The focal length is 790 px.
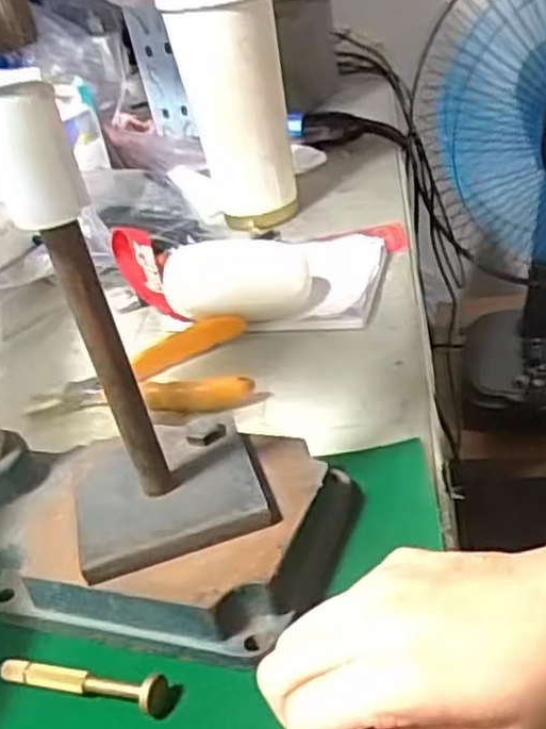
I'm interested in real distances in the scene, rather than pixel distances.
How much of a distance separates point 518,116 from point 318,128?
0.197 meters

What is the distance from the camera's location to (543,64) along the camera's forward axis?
0.776 metres

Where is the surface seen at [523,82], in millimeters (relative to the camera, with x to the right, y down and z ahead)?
(235, -262, 760)

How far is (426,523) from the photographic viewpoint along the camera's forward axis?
1.139 feet

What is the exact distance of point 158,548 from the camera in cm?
32.2

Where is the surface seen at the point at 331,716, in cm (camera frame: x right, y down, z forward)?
(1.8, 11.2, 24.0)

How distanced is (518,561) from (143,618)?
6.04 inches

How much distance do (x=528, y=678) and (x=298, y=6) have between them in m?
0.903

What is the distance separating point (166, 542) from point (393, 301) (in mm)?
277

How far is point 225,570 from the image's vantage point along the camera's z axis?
31.3 centimetres

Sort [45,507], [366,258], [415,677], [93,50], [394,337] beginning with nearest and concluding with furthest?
[415,677]
[45,507]
[394,337]
[366,258]
[93,50]

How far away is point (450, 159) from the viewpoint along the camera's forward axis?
802 mm

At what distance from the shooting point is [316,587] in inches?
13.17

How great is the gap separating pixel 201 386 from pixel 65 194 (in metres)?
0.204

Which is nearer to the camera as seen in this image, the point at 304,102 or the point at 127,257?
the point at 127,257

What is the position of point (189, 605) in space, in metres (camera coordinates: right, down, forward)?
(-0.033, 0.094, 0.304)

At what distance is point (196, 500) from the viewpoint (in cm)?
33.9

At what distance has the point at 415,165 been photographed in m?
0.813

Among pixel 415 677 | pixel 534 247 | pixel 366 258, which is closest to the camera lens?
pixel 415 677

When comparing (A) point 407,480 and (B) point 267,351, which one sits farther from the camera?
(B) point 267,351

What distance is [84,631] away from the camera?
0.338 m

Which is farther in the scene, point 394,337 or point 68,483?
point 394,337

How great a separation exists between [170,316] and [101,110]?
404 millimetres
